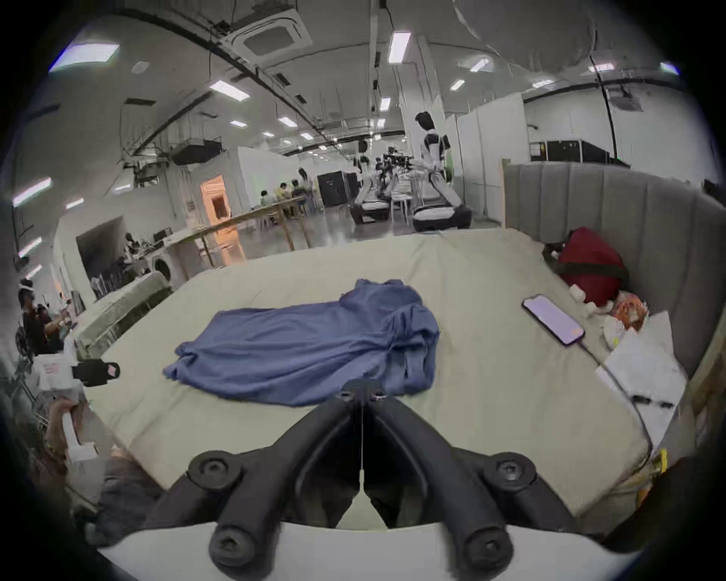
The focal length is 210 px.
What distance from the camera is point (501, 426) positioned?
20.4 cm

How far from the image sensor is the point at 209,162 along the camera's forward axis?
5.276 meters

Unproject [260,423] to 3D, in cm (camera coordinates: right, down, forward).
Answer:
(-16.0, 20.6, 26.8)

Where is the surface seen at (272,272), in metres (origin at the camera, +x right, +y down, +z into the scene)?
(-0.398, -0.079, 0.891)

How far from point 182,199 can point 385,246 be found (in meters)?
8.353

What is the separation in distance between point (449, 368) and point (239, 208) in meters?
7.873

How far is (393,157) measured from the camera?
200.5 cm

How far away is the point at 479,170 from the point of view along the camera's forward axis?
2.667 metres

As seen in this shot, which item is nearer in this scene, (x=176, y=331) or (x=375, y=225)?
(x=176, y=331)

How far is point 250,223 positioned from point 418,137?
5861mm

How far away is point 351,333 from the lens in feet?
1.398

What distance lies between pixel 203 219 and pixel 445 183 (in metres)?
8.119

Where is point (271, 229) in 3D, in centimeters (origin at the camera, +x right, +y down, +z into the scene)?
(-284.7, -191.4, 609.5)

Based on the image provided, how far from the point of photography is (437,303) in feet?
1.575

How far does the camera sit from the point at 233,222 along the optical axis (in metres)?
1.825

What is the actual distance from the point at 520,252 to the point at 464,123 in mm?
3438

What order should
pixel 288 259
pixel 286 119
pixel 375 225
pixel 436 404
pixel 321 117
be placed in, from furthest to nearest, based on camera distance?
pixel 321 117, pixel 286 119, pixel 375 225, pixel 288 259, pixel 436 404

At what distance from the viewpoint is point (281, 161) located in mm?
7202

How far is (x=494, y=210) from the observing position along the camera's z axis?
263.7 centimetres

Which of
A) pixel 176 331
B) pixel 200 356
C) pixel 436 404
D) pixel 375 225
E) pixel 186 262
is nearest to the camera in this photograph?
pixel 436 404

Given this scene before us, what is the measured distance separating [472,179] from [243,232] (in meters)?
6.914

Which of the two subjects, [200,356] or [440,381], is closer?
[440,381]

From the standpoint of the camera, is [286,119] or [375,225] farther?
[286,119]
